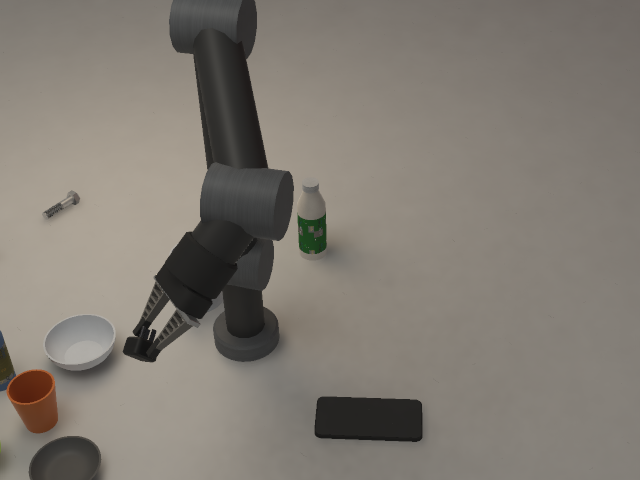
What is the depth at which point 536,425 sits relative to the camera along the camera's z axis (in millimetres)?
1395

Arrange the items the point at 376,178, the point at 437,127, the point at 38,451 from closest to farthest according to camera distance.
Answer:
the point at 38,451 → the point at 376,178 → the point at 437,127

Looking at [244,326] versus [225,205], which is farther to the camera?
[244,326]

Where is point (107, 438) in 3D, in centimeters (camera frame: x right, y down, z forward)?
(-31.8, 29.7, 139.7)

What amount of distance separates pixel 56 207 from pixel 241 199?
2.866 ft

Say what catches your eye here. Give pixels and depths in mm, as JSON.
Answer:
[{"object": "cup", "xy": [32, 391], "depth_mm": 1420}, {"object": "bowl", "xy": [80, 341], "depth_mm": 1551}]

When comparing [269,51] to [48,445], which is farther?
[269,51]

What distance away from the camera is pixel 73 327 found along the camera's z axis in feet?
5.089

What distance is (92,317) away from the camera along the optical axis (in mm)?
1549

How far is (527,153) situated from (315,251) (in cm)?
55.3

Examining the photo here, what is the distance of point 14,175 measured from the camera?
6.365ft

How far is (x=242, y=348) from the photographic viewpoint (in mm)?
1490

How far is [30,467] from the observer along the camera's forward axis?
52.53 inches

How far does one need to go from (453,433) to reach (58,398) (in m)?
0.613

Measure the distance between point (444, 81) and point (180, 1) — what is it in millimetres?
1135

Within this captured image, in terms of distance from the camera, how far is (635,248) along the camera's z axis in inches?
67.21

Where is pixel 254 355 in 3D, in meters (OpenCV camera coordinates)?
(-0.105, 0.186, 1.501)

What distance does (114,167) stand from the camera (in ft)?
6.409
